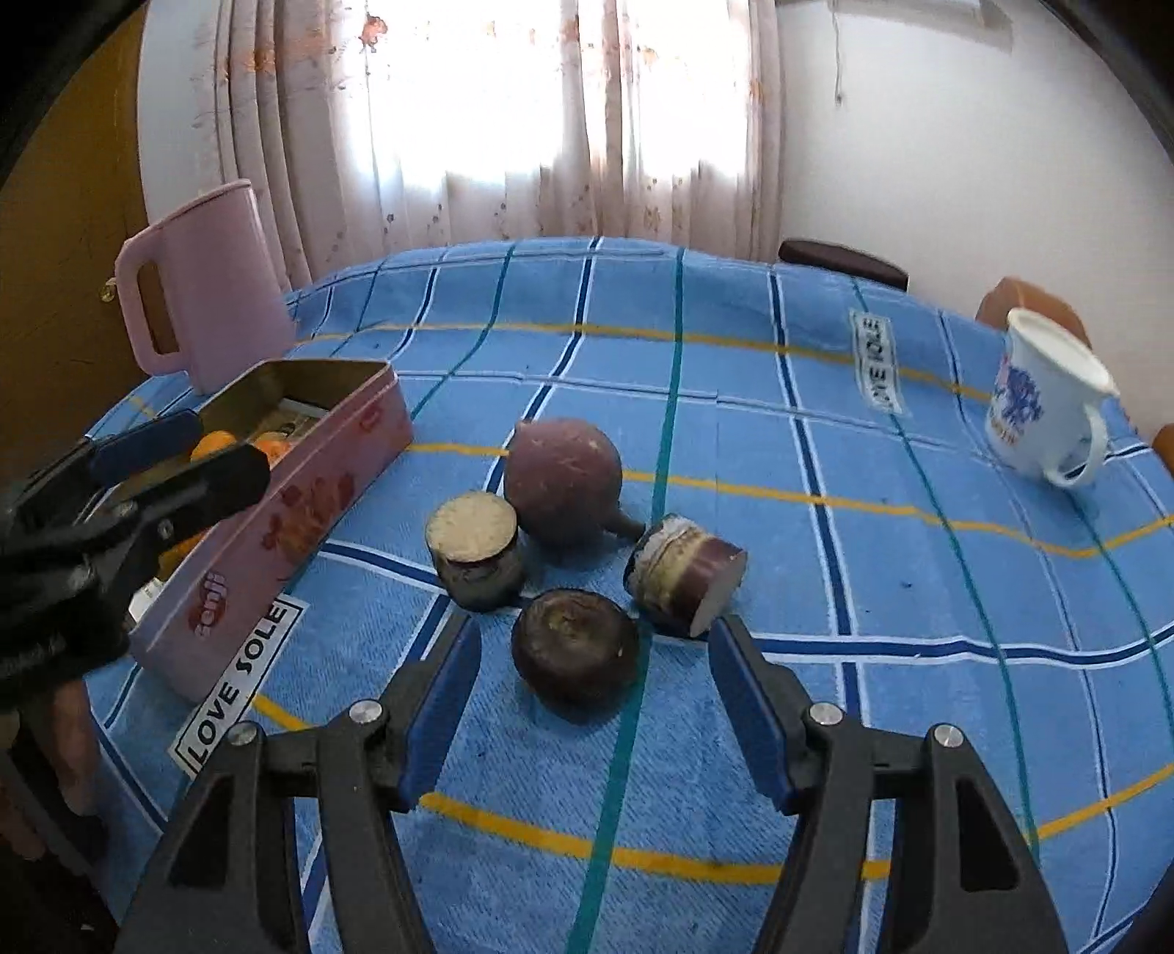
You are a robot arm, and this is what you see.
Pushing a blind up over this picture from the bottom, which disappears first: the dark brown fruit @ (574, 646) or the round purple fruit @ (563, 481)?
the dark brown fruit
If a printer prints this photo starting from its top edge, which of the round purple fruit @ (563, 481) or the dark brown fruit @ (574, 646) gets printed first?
the round purple fruit
